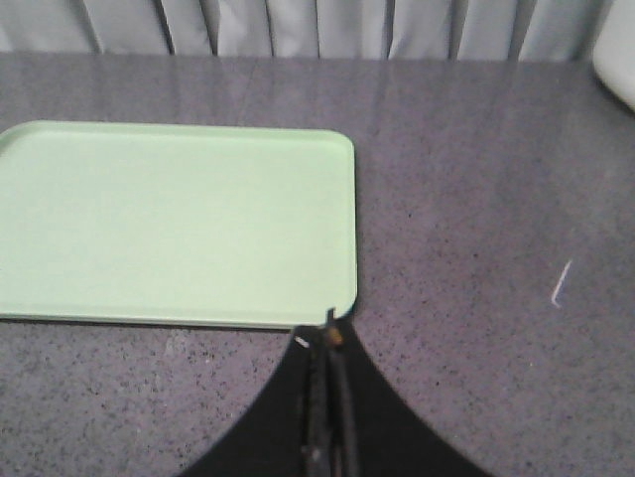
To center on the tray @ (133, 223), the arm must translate left.
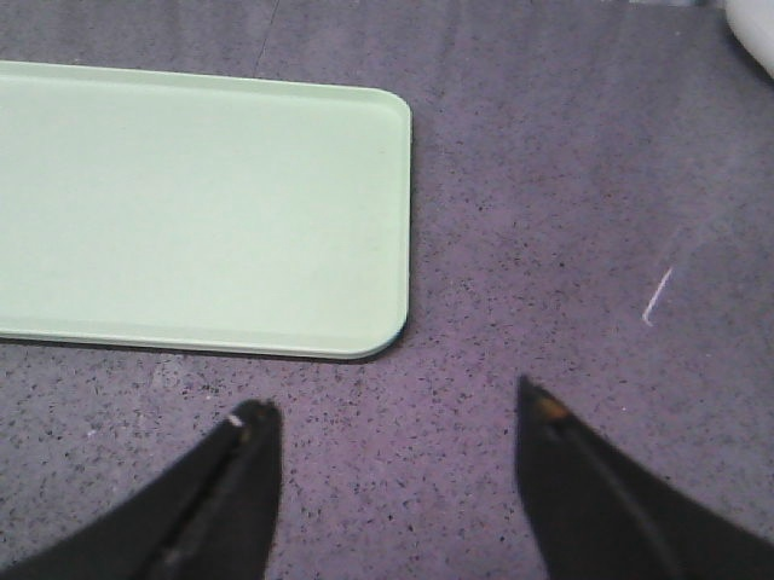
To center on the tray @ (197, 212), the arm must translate left.
